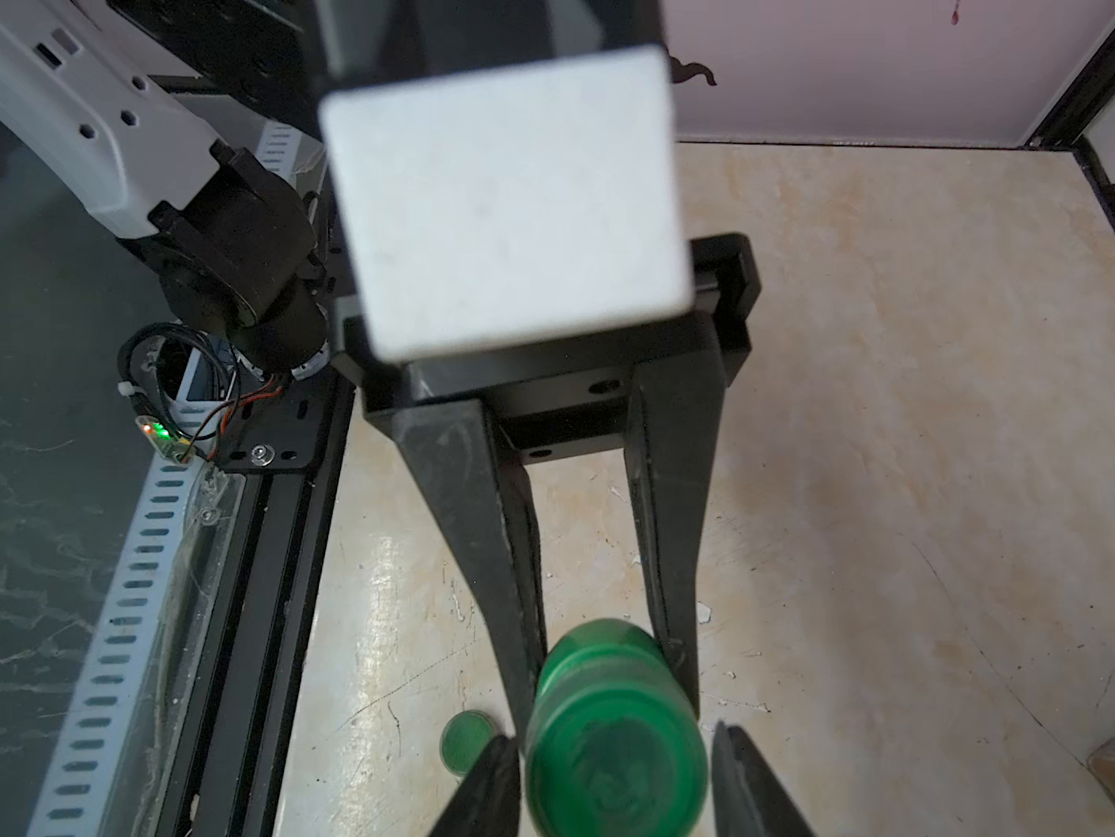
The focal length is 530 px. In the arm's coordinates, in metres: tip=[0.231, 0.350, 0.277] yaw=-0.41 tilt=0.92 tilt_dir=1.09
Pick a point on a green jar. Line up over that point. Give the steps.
Green jar: pixel (613, 733)
Where the gripper would land: (616, 760)
Offset right in the image ≈ -0.002 m
Offset up in the image ≈ 0.004 m
Image right, in the arm's axes = (cos(yaw), sin(yaw)) = (cos(-0.41), sin(-0.41)) = (0.917, -0.399)
Image up, in the arm's axes = (-sin(yaw), cos(yaw)) = (0.399, 0.917)
Move = offset right × image right + offset up × image up = -0.002 × (0.917, -0.399) + 0.004 × (0.399, 0.917) = (0.000, 0.004) m
Target = tip + move = (0.231, 0.350) + (0.000, 0.004) = (0.231, 0.354) m
Distance to move = √(0.000² + 0.004²) = 0.004 m
Lined up to begin with (within 0.02 m)? 0.004 < 0.02, so yes
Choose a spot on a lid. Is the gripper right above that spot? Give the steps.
Lid: pixel (470, 729)
Where the gripper would land: (616, 760)
Offset right in the image ≈ -0.067 m
Offset up in the image ≈ 0.008 m
Image right, in the arm's axes = (cos(yaw), sin(yaw)) = (cos(-0.41), sin(-0.41)) = (0.917, -0.399)
Image up, in the arm's axes = (-sin(yaw), cos(yaw)) = (0.399, 0.917)
Move = offset right × image right + offset up × image up = -0.067 × (0.917, -0.399) + 0.008 × (0.399, 0.917) = (-0.058, 0.034) m
Target = tip + move = (0.231, 0.350) + (-0.058, 0.034) = (0.173, 0.384) m
Distance to move = √((-0.058)² + 0.034²) = 0.067 m
Lined up (within 0.02 m)? 0.067 ≥ 0.02, so no
